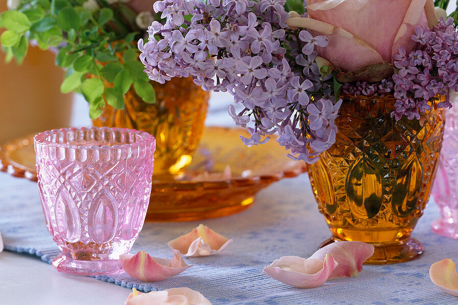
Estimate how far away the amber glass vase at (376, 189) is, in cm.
81.3
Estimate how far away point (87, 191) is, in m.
0.800
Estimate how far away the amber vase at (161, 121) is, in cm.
94.3
